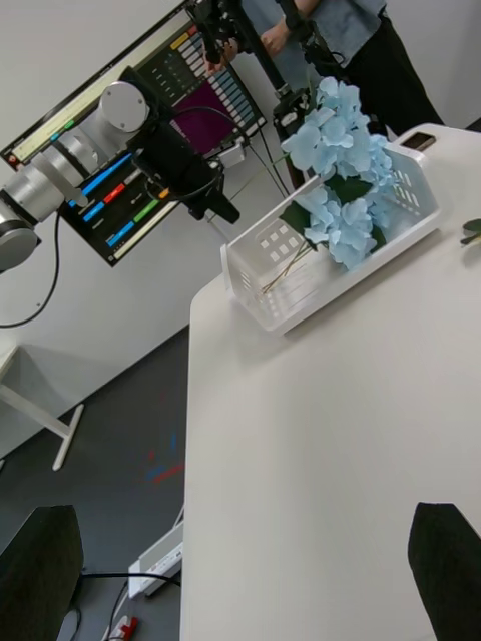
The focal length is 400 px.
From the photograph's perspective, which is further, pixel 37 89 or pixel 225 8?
pixel 37 89

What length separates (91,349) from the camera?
9.486 ft

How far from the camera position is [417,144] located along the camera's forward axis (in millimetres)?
850

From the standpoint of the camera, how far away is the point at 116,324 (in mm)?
2794

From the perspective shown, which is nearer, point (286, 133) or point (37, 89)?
point (286, 133)

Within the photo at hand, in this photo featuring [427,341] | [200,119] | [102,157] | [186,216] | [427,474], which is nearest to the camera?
[427,474]

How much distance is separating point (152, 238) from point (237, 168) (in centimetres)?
67.8

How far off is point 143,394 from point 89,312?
685 millimetres

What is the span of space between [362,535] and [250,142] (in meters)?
2.151

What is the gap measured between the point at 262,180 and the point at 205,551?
2166 mm

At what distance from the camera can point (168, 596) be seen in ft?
4.643

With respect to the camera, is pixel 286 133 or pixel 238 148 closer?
pixel 238 148

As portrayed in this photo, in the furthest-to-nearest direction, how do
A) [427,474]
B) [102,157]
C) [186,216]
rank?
[186,216] → [102,157] → [427,474]

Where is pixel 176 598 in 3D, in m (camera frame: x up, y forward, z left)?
(-0.987, 1.388, 0.208)

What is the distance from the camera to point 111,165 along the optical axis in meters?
1.804

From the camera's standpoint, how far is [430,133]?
2.769 feet

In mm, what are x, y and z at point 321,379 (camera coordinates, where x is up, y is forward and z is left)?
(-82, 566, -123)

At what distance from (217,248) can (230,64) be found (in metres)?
1.028

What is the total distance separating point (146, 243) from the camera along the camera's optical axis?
98.04 inches

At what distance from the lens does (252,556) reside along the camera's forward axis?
0.448 meters

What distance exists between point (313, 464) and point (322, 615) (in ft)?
0.506

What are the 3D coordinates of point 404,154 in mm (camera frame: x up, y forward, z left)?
(257, 599, -259)

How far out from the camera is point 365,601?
0.346 m
